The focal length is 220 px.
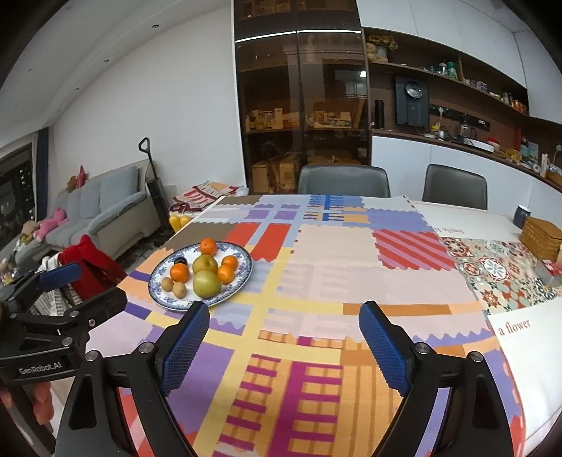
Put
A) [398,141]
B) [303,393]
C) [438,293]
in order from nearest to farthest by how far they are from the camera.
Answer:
[303,393] < [438,293] < [398,141]

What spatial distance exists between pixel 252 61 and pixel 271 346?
1.554m

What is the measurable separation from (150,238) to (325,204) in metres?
2.165

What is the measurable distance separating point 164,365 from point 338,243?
1.492ft

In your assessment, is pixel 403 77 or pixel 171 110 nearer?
pixel 403 77

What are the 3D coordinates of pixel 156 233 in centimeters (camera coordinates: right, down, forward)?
(-143.9, -10.3, 213.8)

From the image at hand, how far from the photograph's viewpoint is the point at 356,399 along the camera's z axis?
0.188 m

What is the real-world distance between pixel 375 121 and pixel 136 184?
2.296m

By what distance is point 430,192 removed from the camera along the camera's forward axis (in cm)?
81.8

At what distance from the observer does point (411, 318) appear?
0.915 feet

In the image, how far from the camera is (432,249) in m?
0.430

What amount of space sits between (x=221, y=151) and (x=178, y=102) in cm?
67.8

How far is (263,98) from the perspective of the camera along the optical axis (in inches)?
48.69

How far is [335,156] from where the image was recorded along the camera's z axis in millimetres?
1342

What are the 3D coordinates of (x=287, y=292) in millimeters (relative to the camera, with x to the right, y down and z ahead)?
(6, 84, 357)

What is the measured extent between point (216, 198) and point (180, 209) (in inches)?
11.05

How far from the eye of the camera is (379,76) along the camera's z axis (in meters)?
1.144

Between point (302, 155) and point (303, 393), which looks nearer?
point (303, 393)

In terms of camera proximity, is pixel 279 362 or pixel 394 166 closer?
pixel 279 362

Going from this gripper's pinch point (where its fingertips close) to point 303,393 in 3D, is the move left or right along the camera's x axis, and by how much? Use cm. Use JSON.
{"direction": "right", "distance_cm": 2.1}

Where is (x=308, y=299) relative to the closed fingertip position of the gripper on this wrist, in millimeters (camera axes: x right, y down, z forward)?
(37, 55, 211)

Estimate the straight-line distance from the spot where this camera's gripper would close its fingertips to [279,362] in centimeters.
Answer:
16.2

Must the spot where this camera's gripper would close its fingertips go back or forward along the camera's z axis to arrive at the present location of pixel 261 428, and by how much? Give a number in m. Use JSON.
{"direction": "forward", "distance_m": 0.037}

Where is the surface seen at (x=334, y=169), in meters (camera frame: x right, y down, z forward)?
(0.200, -0.288, 0.811)

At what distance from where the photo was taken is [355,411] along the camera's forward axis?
0.175 metres

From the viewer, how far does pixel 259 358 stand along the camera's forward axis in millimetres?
250

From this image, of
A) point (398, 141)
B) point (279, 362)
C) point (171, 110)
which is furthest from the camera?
point (171, 110)
